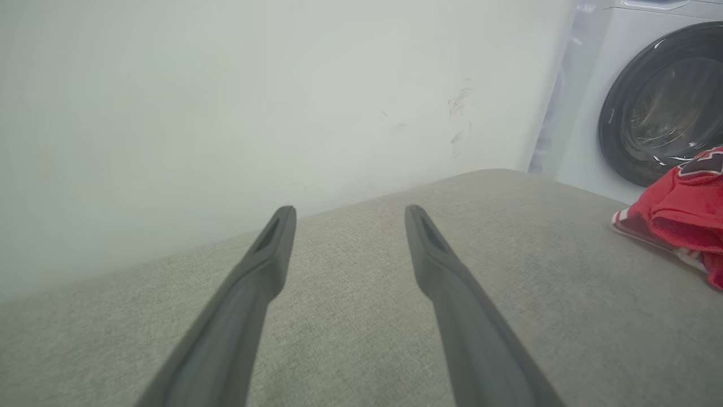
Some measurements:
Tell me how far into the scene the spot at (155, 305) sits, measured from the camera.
Roughly 8.2 inches
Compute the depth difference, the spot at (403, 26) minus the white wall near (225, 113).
Roughly 4.9 inches
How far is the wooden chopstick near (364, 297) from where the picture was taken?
Not in view
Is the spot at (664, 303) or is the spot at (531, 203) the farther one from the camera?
The spot at (531, 203)
